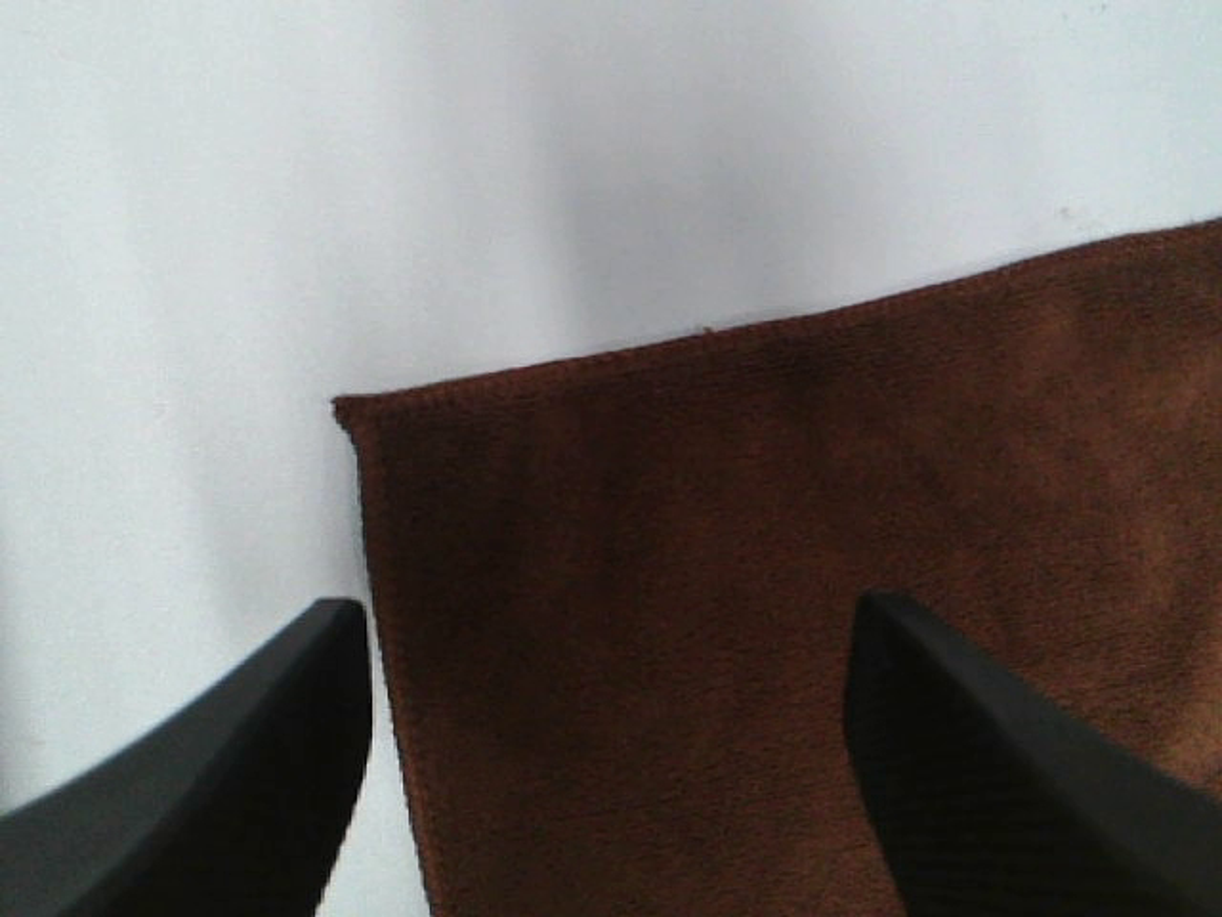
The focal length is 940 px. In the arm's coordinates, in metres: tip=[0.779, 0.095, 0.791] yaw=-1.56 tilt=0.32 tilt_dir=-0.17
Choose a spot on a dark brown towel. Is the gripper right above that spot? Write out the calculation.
Dark brown towel: at (625, 545)
Spot straight below the gripper: (581, 567)
Error right in the picture ≈ 0.008 m
Error up in the picture ≈ 0.005 m
Picture right, in the arm's axes = (cos(yaw), sin(yaw)) = (cos(-1.56), sin(-1.56)) = (0.011, -1.000)
Picture up, in the arm's axes = (-sin(yaw), cos(yaw)) = (1.000, 0.011)
Move = error right * picture right + error up * picture up = 0.008 * (0.011, -1.000) + 0.005 * (1.000, 0.011) = (0.005, -0.008) m
Target = tip + move = (0.779, 0.095) + (0.005, -0.008) = (0.784, 0.087) m
Distance to move = sqrt(0.005^2 + (-0.008)^2) = 0.009 m
Lined up (within 0.02 m)? 0.009 < 0.02, so yes
